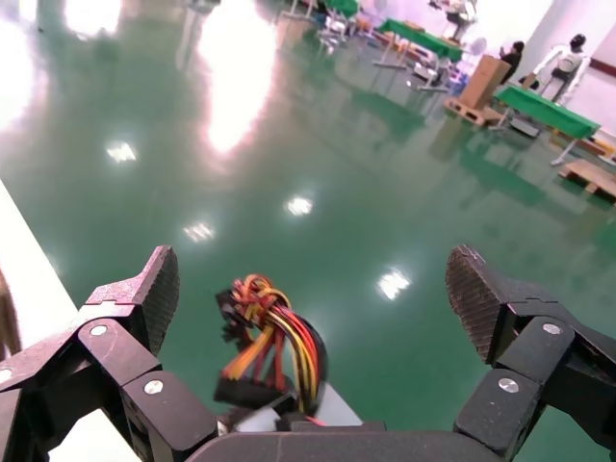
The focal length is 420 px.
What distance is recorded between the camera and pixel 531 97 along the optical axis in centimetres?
562.6

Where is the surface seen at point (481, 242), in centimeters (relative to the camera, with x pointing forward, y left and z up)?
(311.6, -125.4, -8.2)

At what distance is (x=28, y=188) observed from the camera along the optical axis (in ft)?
5.787

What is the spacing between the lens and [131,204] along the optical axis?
1.948m

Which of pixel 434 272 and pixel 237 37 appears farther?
pixel 237 37

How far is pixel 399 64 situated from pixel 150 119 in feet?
18.894

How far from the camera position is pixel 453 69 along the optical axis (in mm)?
6911

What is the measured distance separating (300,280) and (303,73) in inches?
135.71

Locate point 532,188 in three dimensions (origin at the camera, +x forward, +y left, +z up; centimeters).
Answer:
(467.9, -242.6, 46.3)

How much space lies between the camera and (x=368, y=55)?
7081 mm

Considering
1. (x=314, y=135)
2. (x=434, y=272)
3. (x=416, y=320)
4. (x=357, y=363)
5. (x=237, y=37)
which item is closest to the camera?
(x=357, y=363)

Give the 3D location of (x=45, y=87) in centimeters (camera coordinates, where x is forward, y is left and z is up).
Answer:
(245.8, 159.8, 87.7)

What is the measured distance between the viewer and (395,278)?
232.0cm

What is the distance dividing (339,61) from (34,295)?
5.993 m

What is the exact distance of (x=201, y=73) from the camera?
3.603 m

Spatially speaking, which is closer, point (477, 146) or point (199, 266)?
point (199, 266)

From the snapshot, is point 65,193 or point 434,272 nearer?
point 65,193

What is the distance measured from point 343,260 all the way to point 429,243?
0.798 m

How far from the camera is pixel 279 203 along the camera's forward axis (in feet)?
8.079

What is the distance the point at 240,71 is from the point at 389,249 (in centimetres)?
251.6

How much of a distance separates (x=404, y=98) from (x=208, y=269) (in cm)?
461.3

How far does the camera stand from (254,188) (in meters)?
2.495

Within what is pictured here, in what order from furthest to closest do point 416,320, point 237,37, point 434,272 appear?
point 237,37 > point 434,272 > point 416,320
